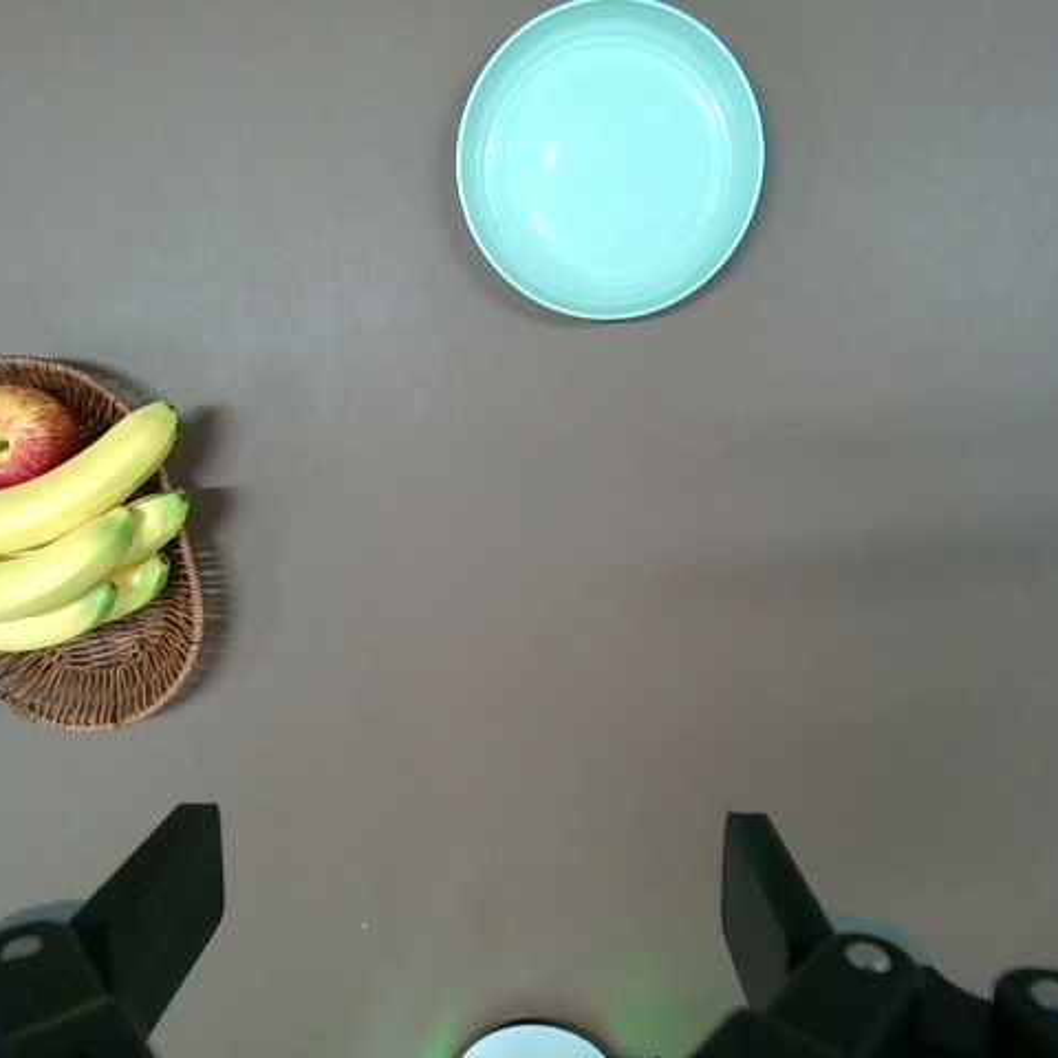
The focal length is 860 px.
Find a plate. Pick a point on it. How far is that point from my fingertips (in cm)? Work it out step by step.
Where the fingertips would meet: pixel (473, 861), depth: about 16.4 cm
Plate: pixel (611, 142), depth: about 56.8 cm
Ahead = object depth - fingertip depth = 56.8 - 16.4 = 40.4 cm
Right of the fingertips: about 6.7 cm
Down from the fingertips: about -32.7 cm
Distance = sqrt(ahead^2 + right^2 + down^2) = sqrt(40.4^2 + 6.7^2 + (-32.7)^2) = 52.4 cm
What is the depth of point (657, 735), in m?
0.658
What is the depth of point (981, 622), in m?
0.629
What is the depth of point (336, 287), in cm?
59.9
